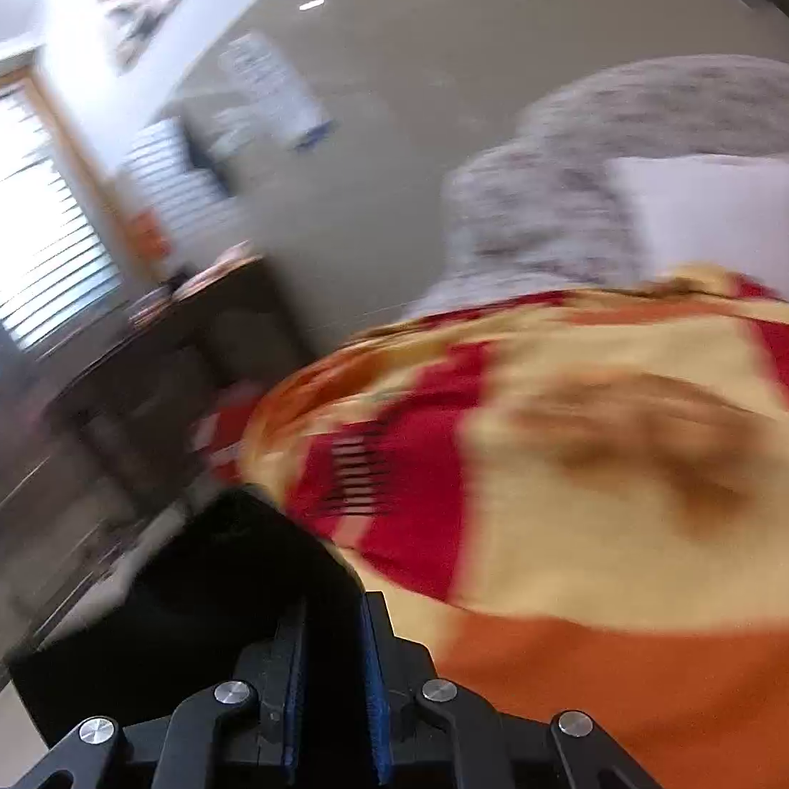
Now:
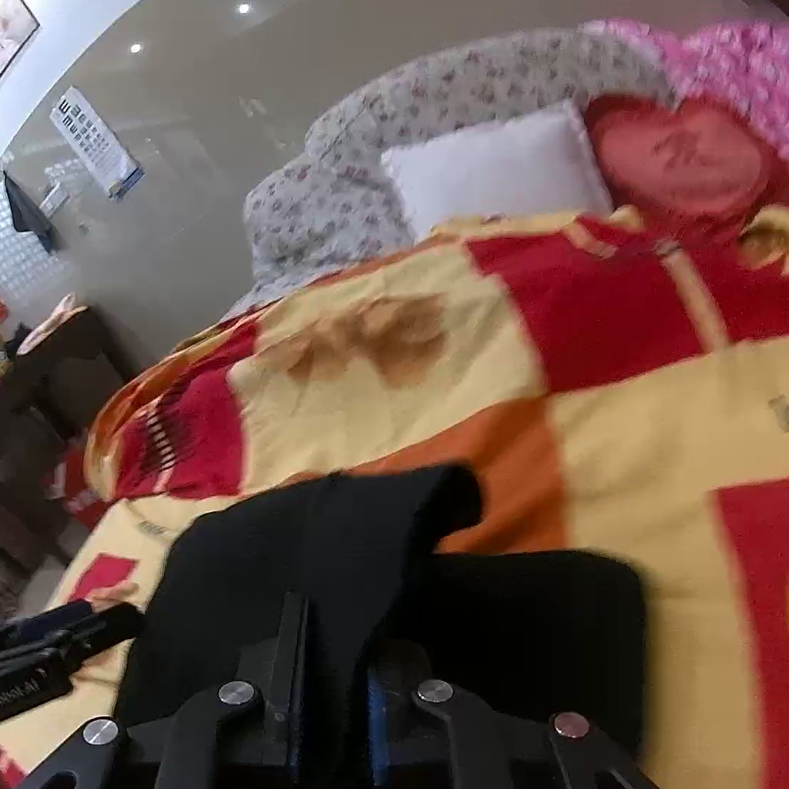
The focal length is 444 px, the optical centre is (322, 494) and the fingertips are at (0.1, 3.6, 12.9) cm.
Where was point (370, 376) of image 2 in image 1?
[656, 505]
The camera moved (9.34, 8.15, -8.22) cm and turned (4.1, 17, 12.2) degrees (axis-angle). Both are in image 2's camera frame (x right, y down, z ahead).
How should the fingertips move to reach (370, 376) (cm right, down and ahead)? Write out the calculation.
Same point in image 1: (656, 505)
Lens distortion: too large to triangulate
Estimated depth ≈ 32.8 cm
Right of the camera ≈ 3.6 cm
Down from the camera ≈ -9.0 cm
Offset = (right, down, depth) - fingertips = (3.6, -9.0, 32.8) - (0.1, 3.6, 12.9) = (3.5, -12.6, 19.9) cm
Between the fingers? no
